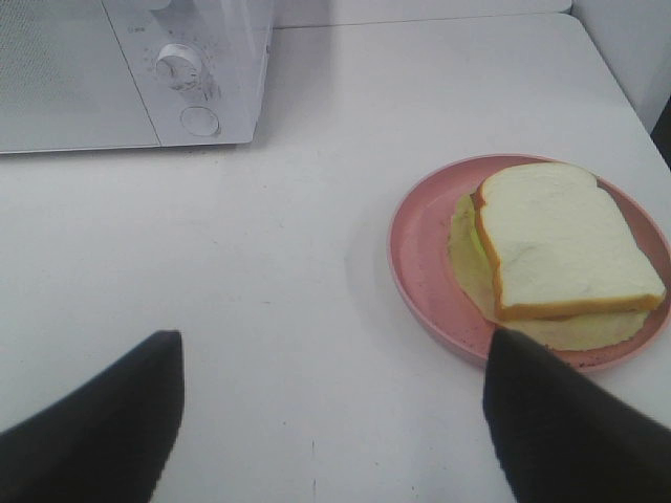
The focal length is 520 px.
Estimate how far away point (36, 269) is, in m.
0.456
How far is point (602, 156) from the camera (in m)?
0.498
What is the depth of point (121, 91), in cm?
47.4
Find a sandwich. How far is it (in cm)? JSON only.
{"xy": [546, 257], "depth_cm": 36.4}
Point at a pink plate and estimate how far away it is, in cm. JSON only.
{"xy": [434, 298], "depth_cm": 40.5}
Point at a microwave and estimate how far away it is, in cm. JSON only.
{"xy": [101, 73], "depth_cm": 46.1}
